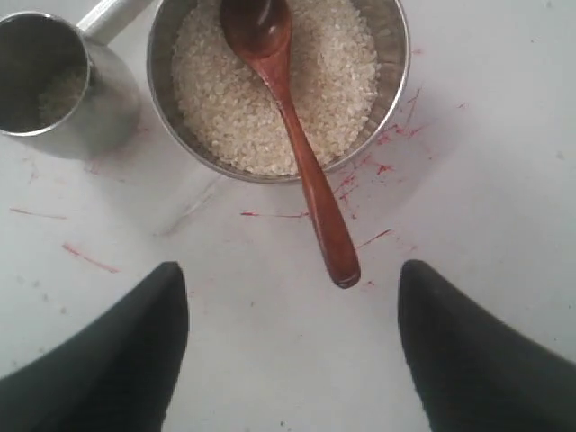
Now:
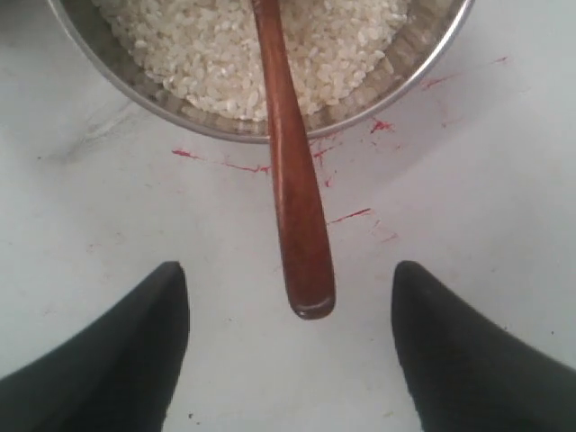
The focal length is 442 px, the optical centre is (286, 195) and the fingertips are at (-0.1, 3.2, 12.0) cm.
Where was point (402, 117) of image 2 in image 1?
[398, 159]
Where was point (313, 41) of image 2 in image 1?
[320, 119]
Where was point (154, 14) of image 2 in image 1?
[221, 124]
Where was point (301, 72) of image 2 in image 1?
[315, 139]
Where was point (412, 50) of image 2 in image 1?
[384, 110]
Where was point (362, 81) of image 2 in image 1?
[357, 137]
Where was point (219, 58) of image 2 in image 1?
[263, 142]
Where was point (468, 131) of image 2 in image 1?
[449, 160]
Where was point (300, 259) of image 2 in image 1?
[330, 246]
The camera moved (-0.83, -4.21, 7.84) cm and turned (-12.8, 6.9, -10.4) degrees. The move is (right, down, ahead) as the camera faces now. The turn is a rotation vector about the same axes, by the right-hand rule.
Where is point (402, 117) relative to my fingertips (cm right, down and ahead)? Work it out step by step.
In image 1: (398, 159)
Lens distortion: small
With the camera's turn undone = (398, 159) rotated by (12.8, -6.9, 10.4) degrees = (360, 75)
Parallax in x = 360 - 402 = -42 px
Pixels from centre = 360 - 286 = 74 px
Depth = (focal length * move right - pixels from centre * move ahead) / parallax = (442 * (-0.83) - 74 * 7.84) / (-42) = (-366.86 - 580.16) / (-42) = -947.02 / (-42) = 22.5 cm
Right of the camera = (x - centre x) * depth / focal length = (402 - 286) * 22.5 / 442 = 5.9 cm
Down from the camera = (y - centre y) * depth / focal length = (117 - 195) * 22.5 / 442 = -4.0 cm
Offset = (right, down, depth) - fingertips = (5.9, -4.0, 22.5) - (-0.1, 3.2, 12.0) = (6.0, -7.2, 10.5) cm
Would closing now pinch that exact spot? no
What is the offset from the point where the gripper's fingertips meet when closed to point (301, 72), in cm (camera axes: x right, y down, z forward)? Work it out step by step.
In image 1: (315, 139)
Lens distortion: small
With the camera's turn undone = (315, 139) rotated by (12.8, -6.9, 10.4) degrees = (281, 36)
Parallax in y = 36 - 72 = -36 px
Pixels from centre = 36 - 195 = -159 px
Depth = (focal length * move down - pixels from centre * move ahead) / parallax = (442 * (-4.21) - (-159) * 7.84) / (-36) = (-1860.82 - (-1246.56)) / (-36) = -614.26 / (-36) = 17.1 cm
Right of the camera = (x - centre x) * depth / focal length = (301 - 286) * 17.1 / 442 = 0.6 cm
Down from the camera = (y - centre y) * depth / focal length = (72 - 195) * 17.1 / 442 = -4.8 cm
Offset = (right, down, depth) - fingertips = (0.6, -4.8, 17.1) - (-0.1, 3.2, 12.0) = (0.7, -8.0, 5.1) cm
Would closing now pinch that exact spot? no
